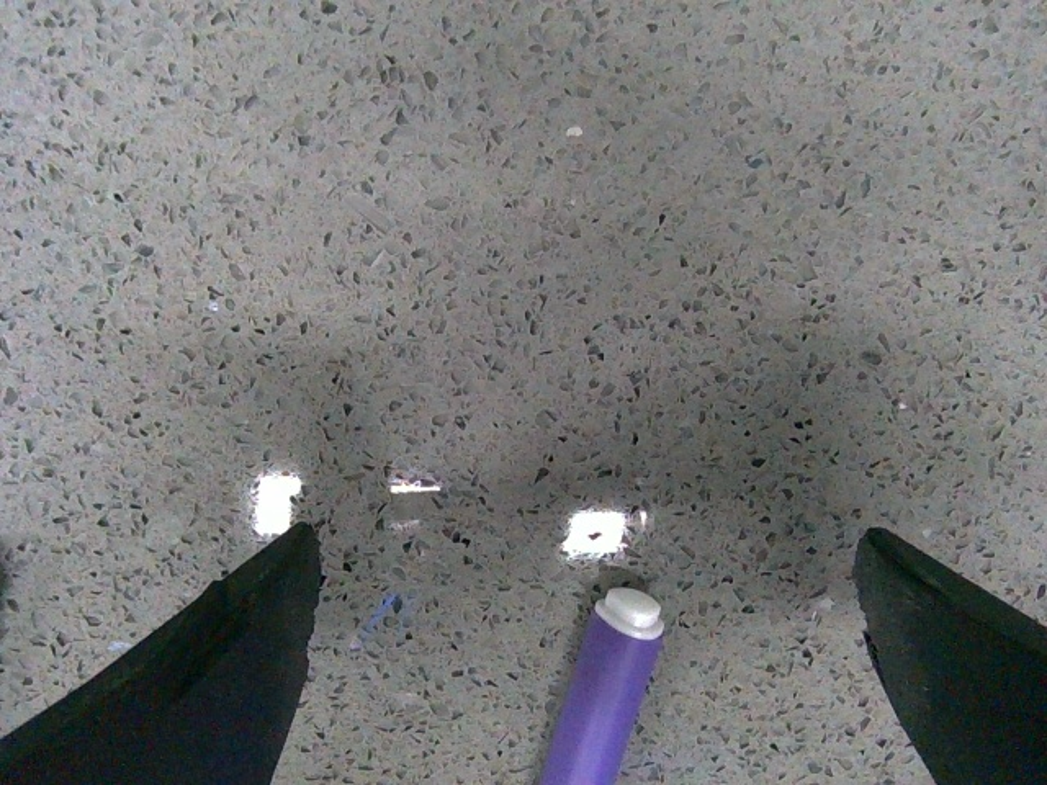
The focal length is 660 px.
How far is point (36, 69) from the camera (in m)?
0.12
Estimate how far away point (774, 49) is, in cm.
13.2
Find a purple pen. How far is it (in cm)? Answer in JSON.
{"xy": [624, 633], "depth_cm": 12.7}
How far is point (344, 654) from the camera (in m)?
0.14
